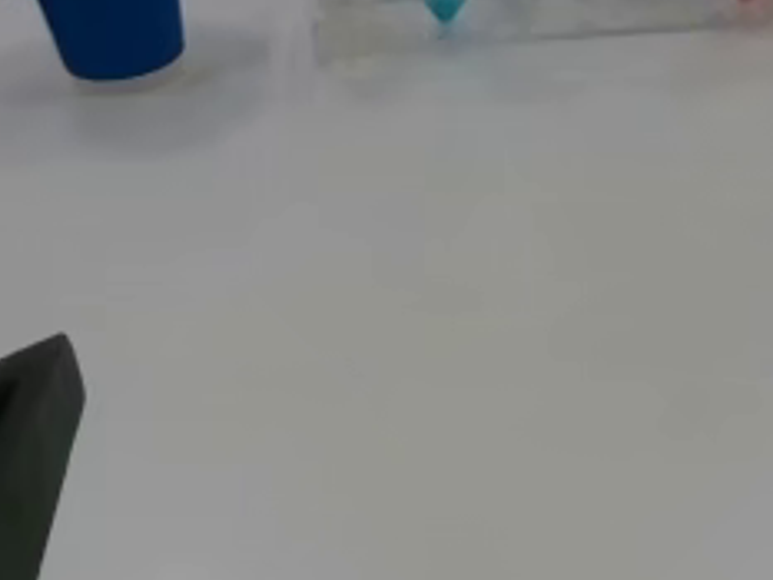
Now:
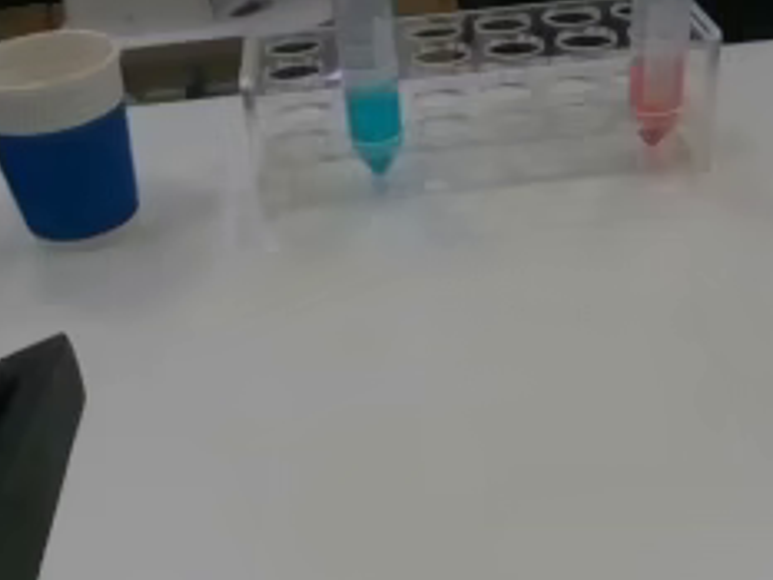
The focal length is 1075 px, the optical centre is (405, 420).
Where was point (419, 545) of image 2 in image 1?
[474, 399]
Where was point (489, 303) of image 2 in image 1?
[560, 156]
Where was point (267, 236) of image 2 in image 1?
[319, 84]
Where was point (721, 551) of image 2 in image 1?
out of view
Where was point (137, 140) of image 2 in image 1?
out of view
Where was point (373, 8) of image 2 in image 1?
out of view
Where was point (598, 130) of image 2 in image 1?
out of view
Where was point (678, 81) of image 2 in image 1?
out of view
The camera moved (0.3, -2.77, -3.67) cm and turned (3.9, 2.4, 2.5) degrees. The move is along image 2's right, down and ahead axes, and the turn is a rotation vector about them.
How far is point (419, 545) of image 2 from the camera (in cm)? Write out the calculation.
In image 1: (474, 399)
Lens distortion: small
Corrected for the turn = (474, 399) rotated by (-3.9, -2.4, -2.5) degrees = (430, 470)
Disparity in y = 470 - 545 = -75 px
Pixels from centre = 470 - 420 = 50 px
Depth = (focal length · move down - pixels from centre · move ahead) / disparity = (1075 · (-2.77) - 50 · (-3.67)) / (-75) = (-2977.75 - (-183.5)) / (-75) = -2794.25 / (-75) = 37.3 cm
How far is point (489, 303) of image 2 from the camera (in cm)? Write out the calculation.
In image 1: (560, 156)
Lens distortion: small
Corrected for the turn = (560, 156) rotated by (-3.9, -2.4, -2.5) degrees = (503, 228)
Disparity in y = 228 - 303 = -75 px
Pixels from centre = 228 - 420 = -192 px
Depth = (focal length · move down - pixels from centre · move ahead) / disparity = (1075 · (-2.77) - (-192) · (-3.67)) / (-75) = (-2977.75 - 704.64) / (-75) = -3682.39 / (-75) = 49.1 cm
